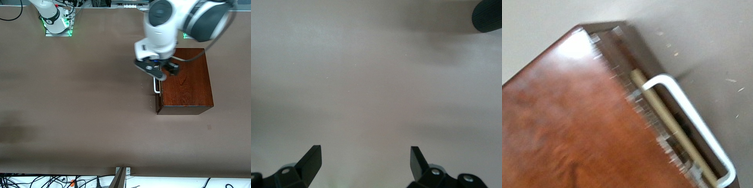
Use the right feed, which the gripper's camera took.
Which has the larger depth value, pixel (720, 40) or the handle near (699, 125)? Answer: Pixel (720, 40) lies farther out.
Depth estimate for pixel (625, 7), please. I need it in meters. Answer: It's roughly 0.486 meters from the lens.
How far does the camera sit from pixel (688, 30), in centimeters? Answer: Looks like 47.4 centimeters.
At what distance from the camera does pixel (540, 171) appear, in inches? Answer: It's roughly 13.7 inches from the lens.
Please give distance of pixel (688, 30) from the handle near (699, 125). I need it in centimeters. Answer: Looks like 18.9 centimeters.
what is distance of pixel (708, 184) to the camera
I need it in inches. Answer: It's 13.2 inches away.
